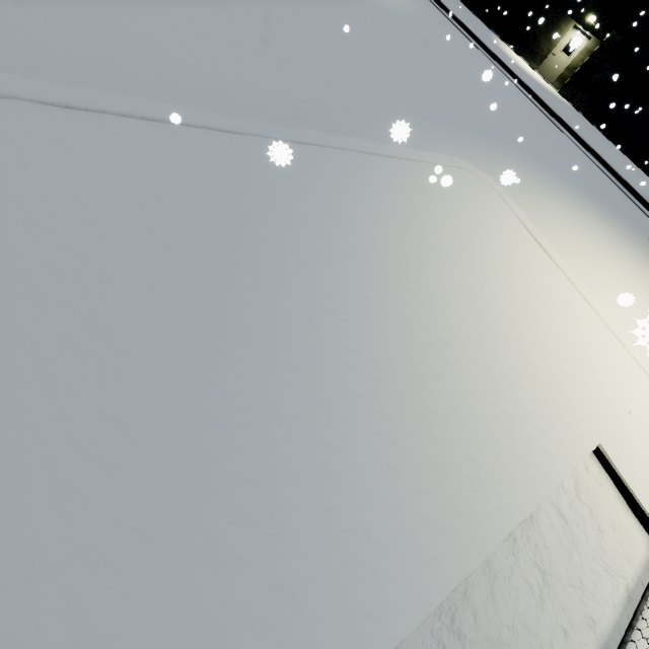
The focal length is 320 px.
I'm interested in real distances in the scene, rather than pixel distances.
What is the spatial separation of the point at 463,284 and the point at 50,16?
20.8 ft

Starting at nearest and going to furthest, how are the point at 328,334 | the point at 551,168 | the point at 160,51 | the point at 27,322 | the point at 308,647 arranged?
1. the point at 308,647
2. the point at 27,322
3. the point at 328,334
4. the point at 160,51
5. the point at 551,168

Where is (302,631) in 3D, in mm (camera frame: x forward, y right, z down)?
(1843, -124, 1742)

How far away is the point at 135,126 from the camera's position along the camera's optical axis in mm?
3346

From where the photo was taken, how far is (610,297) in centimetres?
701

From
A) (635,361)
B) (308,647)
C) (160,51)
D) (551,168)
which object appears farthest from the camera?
(551,168)

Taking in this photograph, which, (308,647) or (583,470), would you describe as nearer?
(308,647)

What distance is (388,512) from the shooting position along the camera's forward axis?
7.81 feet

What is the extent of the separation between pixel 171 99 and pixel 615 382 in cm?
730

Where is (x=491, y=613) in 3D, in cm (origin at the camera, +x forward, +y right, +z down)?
(245, 126, 218)

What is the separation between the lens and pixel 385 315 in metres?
3.46

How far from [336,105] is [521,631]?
7.68 metres

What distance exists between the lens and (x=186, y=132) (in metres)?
3.62

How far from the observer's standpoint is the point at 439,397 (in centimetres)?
316

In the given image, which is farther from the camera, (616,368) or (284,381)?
(616,368)

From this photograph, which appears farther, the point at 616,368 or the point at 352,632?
the point at 616,368

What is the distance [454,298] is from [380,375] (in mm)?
1801

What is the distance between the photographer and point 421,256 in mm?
4305

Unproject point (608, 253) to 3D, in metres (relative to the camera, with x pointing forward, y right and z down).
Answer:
(8.54, 7.49, -1.88)

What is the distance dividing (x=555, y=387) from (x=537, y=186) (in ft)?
24.4

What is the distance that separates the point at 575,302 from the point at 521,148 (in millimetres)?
7388

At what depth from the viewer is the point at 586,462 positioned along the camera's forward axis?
3.75 metres

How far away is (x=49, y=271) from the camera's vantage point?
7.48 ft
